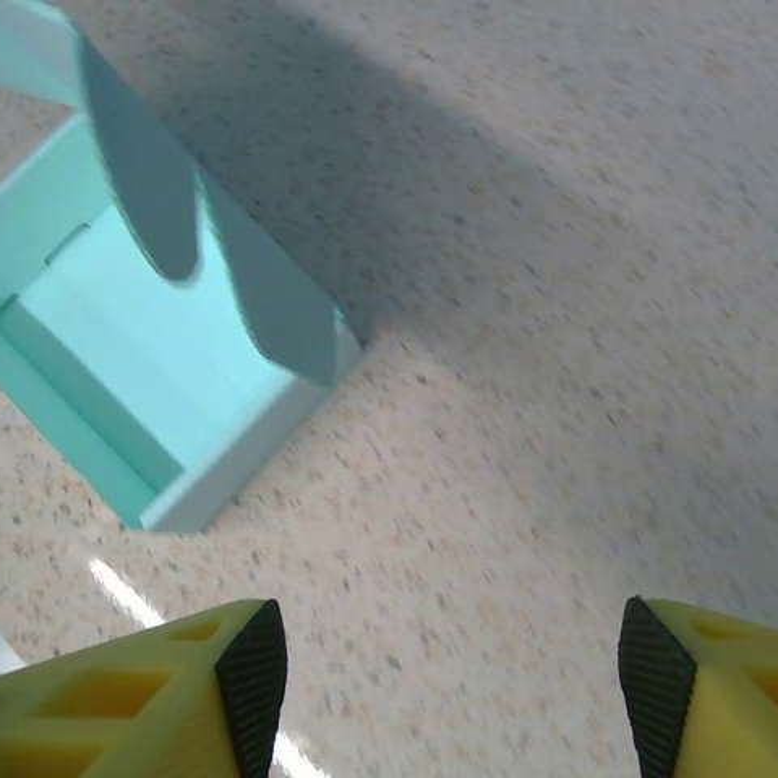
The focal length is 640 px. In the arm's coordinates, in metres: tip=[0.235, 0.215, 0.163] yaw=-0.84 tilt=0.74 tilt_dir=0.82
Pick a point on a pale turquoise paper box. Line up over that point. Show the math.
Pale turquoise paper box: pixel (111, 287)
Going straight down, the gripper lands at: (483, 599)
Offset right in the picture ~ -0.166 m
Offset up in the picture ~ 0.135 m
Picture right, in the arm's axes = (cos(yaw), sin(yaw)) = (cos(-0.84), sin(-0.84)) = (0.667, -0.745)
Picture up, in the arm's axes = (-sin(yaw), cos(yaw)) = (0.745, 0.667)
Move = offset right * picture right + offset up * picture up = -0.166 * (0.667, -0.745) + 0.135 * (0.745, 0.667) = (-0.010, 0.214) m
Target = tip + move = (0.235, 0.215) + (-0.010, 0.214) = (0.225, 0.429) m
Length of the move = sqrt((-0.010)**2 + 0.214**2) = 0.214 m
Lined up to begin with (within 0.02 m)? 0.214 >= 0.02, so no
